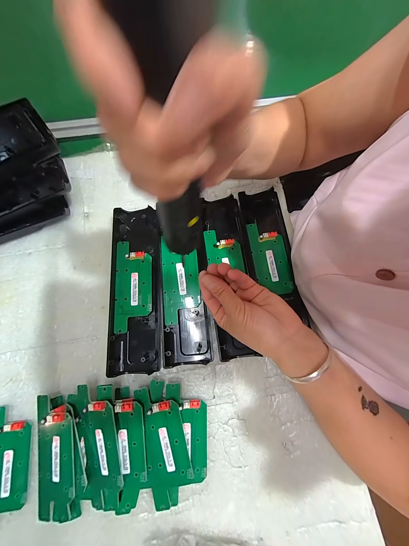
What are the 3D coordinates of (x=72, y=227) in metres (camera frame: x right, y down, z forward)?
(-0.222, -0.077, 0.322)

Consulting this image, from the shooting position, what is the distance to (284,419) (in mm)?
256

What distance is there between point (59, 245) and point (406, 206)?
0.421 m

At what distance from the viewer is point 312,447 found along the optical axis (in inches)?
9.86

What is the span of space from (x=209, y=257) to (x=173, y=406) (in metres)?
0.207

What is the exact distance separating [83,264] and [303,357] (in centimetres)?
32.9

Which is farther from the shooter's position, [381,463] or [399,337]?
[381,463]

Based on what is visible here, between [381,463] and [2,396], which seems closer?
[381,463]

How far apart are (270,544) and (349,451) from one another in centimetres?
15.9

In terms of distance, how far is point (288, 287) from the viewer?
286 mm

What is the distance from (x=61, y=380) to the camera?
0.882ft

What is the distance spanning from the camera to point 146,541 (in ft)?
0.755

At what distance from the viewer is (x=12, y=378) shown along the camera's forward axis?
0.272 meters

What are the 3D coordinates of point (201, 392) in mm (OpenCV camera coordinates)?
(-4, 165, 265)

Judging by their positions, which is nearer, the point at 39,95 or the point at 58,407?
the point at 58,407

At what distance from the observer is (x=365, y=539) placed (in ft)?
0.746

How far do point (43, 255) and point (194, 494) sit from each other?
0.400m

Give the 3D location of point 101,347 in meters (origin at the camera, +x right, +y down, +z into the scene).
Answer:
(-0.149, 0.107, 0.277)

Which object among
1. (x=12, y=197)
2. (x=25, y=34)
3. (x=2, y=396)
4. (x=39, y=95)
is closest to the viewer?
(x=2, y=396)

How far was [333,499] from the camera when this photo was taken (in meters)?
0.236

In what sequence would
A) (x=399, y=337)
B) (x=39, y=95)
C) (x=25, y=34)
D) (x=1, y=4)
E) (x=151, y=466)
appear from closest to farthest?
(x=399, y=337) → (x=151, y=466) → (x=1, y=4) → (x=25, y=34) → (x=39, y=95)

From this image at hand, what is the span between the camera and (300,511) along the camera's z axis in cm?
23.6

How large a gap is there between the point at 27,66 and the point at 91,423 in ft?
4.212
